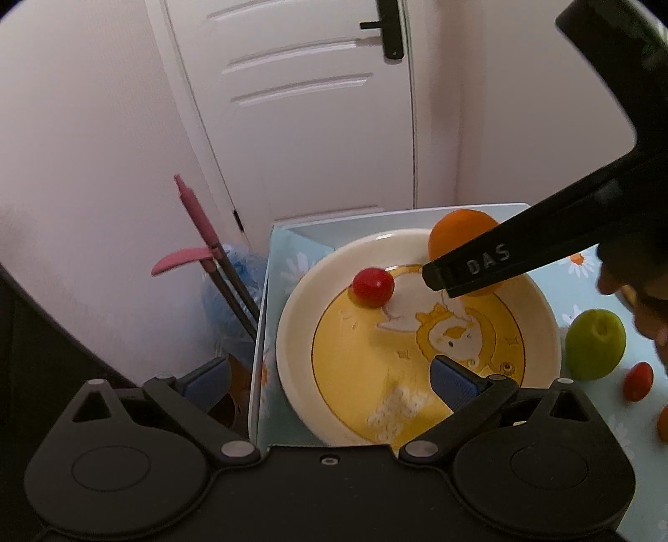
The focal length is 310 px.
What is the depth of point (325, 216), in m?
1.317
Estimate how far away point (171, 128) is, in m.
0.861
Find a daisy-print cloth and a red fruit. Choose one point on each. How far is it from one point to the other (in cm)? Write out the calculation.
Daisy-print cloth: at (567, 281), depth ≈ 24.3 cm
Red fruit: at (372, 284), depth ≈ 23.9 cm
Difference across the image ≈ 20.2 cm
Depth difference = 24.3 - 23.9 = 0.4 cm
Distance = sqrt(difference across the image^2 + depth difference^2) = sqrt(20.2^2 + 0.4^2) = 20.2 cm
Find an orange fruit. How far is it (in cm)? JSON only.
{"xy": [460, 226], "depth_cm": 18.9}
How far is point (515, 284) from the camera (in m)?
0.220
